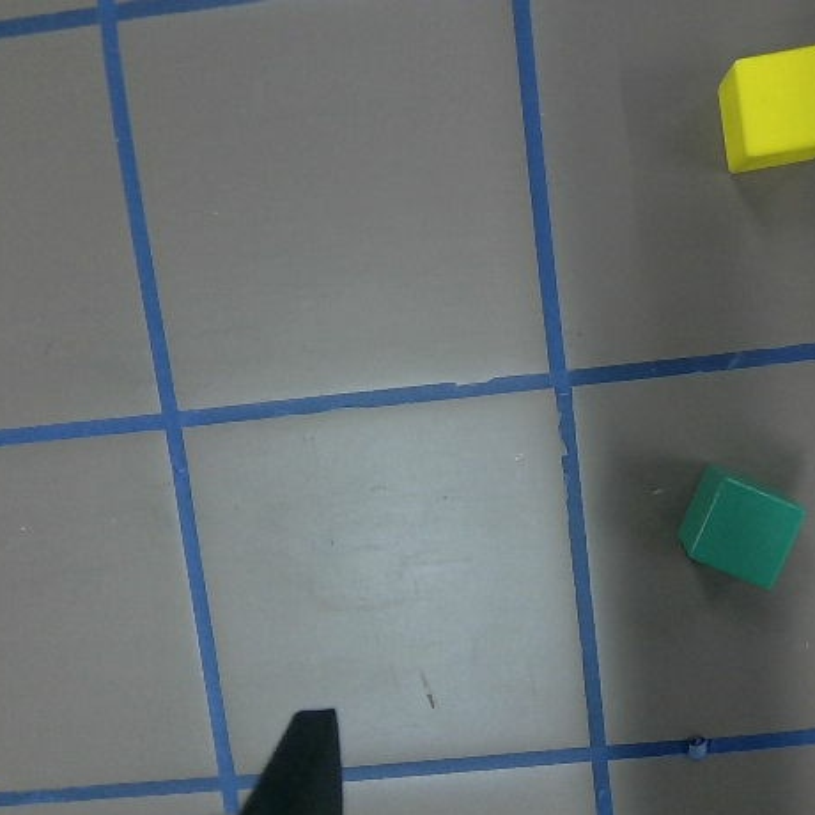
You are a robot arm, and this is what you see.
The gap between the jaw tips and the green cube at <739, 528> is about 30.7 centimetres.
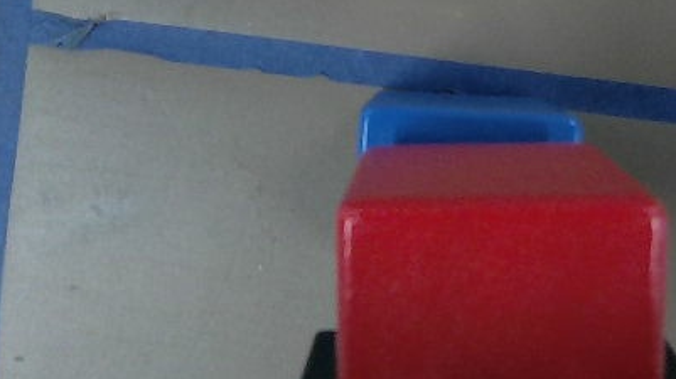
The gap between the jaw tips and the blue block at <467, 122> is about 5.2 centimetres.
